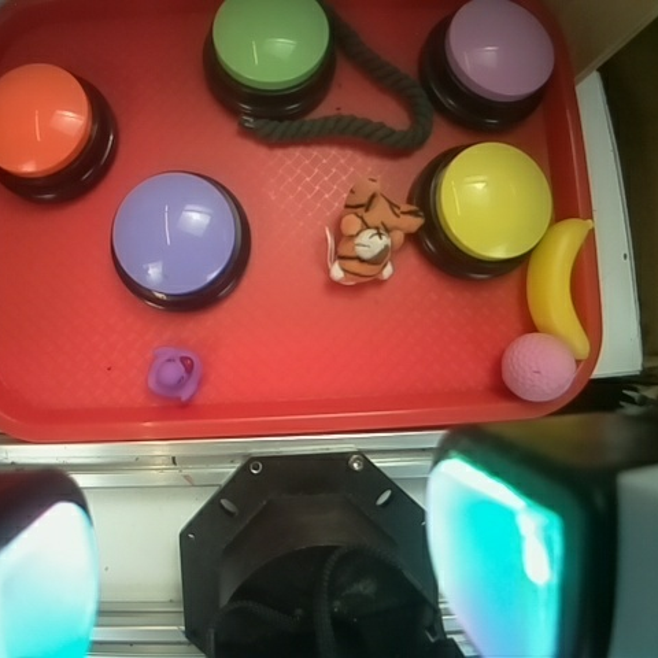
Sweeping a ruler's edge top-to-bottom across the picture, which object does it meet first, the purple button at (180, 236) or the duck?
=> the purple button
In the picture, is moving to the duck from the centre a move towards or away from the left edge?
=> towards
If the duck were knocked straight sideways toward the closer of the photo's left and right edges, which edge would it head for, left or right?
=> left
